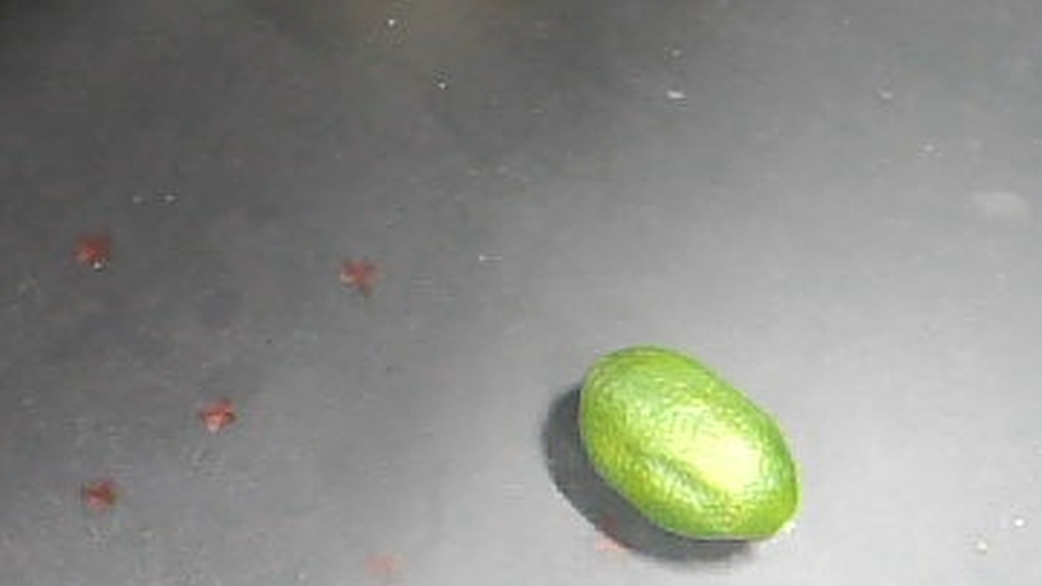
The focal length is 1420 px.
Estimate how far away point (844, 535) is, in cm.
50.8
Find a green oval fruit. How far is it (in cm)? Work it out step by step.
Location: (671, 437)
Edge pixels: (589, 376), (785, 524)
Apparent size = √((785 - 589)² + (524 - 376)²) = 246 px
Physical size ≈ 8.1 cm
Depth = focal length × physical size / apparent size = 1420 × 8.1 / 246 = 46.8 cm
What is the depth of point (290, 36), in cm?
55.2
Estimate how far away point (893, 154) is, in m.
0.56
